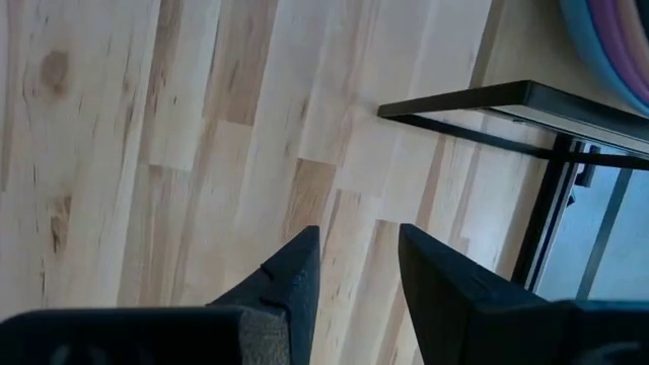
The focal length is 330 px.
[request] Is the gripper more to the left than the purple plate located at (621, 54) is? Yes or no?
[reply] Yes.
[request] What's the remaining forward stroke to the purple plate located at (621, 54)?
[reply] 54 millimeters.
